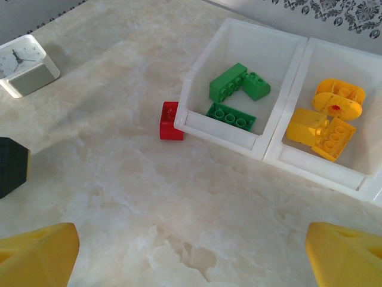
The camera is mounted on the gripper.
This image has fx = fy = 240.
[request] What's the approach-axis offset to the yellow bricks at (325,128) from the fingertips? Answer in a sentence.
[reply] Moving straight along its axis, the tool tip reaches the level of the yellow bricks at (325,128) after 21.3 centimetres.
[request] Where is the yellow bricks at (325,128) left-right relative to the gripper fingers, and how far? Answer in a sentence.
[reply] The horizontal offset in the image from the tool tip to the yellow bricks at (325,128) is 17.5 centimetres right.
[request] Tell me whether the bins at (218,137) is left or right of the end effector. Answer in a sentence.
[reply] Aligning the TCP with the bins at (218,137) requires a shift to the right.
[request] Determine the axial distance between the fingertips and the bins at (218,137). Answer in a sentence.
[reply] Only counting the approach direction, the bins at (218,137) is forward of the fingertip plane by 20.1 centimetres.
